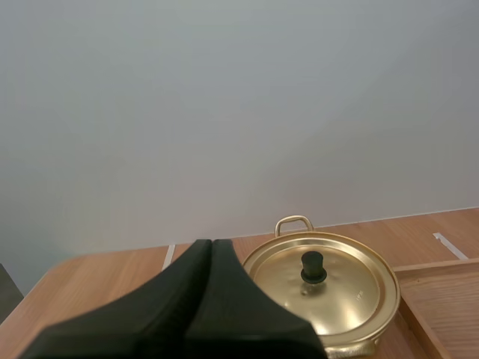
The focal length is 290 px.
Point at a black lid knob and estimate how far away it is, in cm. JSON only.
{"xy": [313, 273], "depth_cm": 30.8}
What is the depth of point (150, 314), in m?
0.060
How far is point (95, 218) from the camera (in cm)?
51.3
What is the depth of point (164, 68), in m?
0.406
